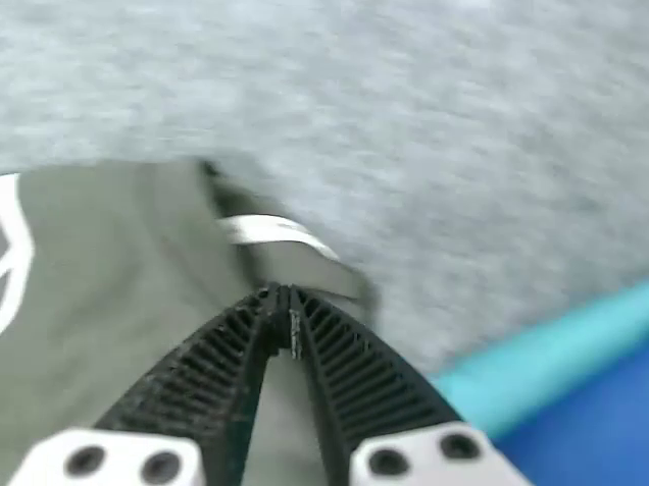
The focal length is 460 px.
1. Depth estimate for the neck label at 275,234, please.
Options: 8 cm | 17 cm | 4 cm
17 cm
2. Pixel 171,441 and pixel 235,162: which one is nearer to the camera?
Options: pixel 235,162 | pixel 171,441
pixel 171,441
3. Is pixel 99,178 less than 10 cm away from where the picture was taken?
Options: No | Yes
No
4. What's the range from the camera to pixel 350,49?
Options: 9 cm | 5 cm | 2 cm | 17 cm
17 cm
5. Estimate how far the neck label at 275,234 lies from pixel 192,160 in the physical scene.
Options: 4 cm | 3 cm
4 cm
